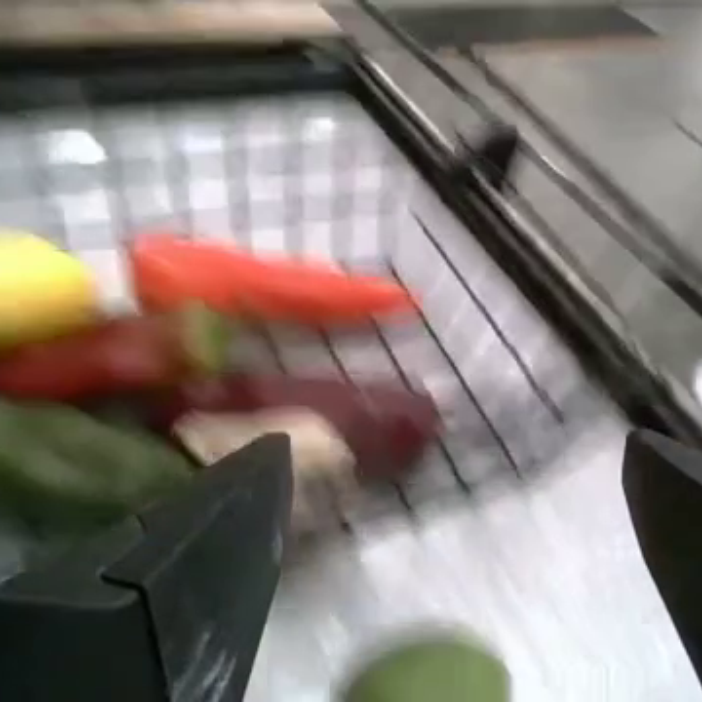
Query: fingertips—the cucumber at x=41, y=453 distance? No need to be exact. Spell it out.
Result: Seven inches.
